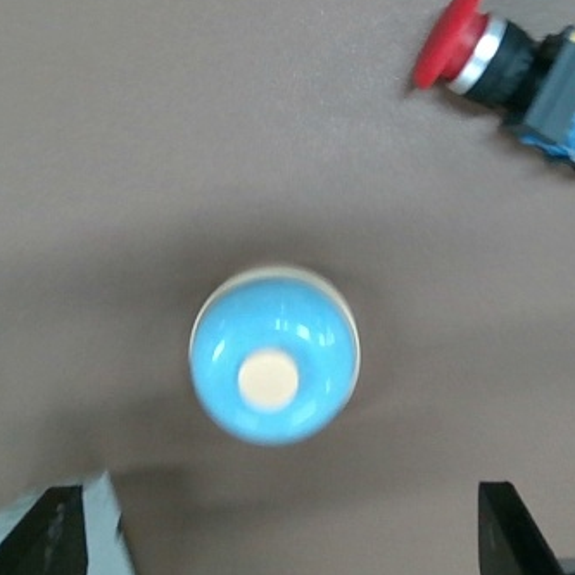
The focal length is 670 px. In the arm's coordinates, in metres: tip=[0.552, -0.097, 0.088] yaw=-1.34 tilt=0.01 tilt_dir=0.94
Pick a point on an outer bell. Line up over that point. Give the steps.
Outer bell: at (273, 354)
Spot straight below the gripper: (292, 414)
Offset right in the picture ≈ -0.005 m
Offset up in the picture ≈ 0.021 m
Picture right, in the arm's axes = (cos(yaw), sin(yaw)) = (cos(-1.34), sin(-1.34)) = (0.229, -0.973)
Picture up, in the arm's axes = (-sin(yaw), cos(yaw)) = (0.973, 0.229)
Move = offset right * picture right + offset up * picture up = -0.005 * (0.229, -0.973) + 0.021 * (0.973, 0.229) = (0.019, 0.010) m
Target = tip + move = (0.552, -0.097) + (0.019, 0.010) = (0.571, -0.087) m
Length of the move = sqrt(0.019^2 + 0.010^2) = 0.021 m
Lined up to begin with (within 0.02 m)? 0.021 >= 0.02, so no
